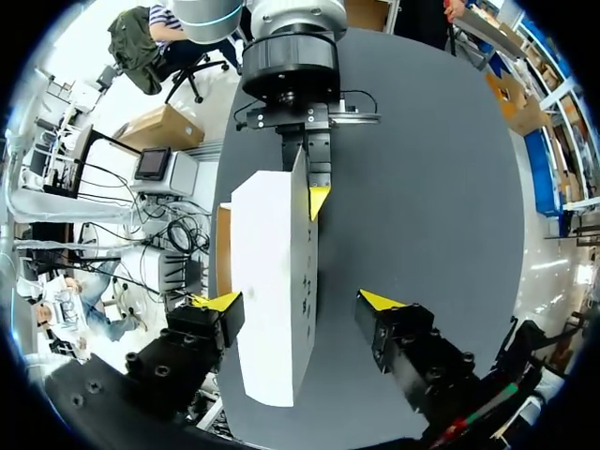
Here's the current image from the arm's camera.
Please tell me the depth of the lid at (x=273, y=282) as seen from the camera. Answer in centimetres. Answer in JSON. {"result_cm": 11.8}
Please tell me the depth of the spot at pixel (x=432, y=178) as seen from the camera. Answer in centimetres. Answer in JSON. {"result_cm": 28.0}
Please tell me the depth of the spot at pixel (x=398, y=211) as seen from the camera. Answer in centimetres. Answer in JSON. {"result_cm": 28.5}
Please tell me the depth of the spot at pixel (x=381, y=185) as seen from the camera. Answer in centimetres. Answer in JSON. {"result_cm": 29.0}
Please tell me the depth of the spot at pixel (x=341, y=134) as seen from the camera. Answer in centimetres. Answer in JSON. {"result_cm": 30.2}
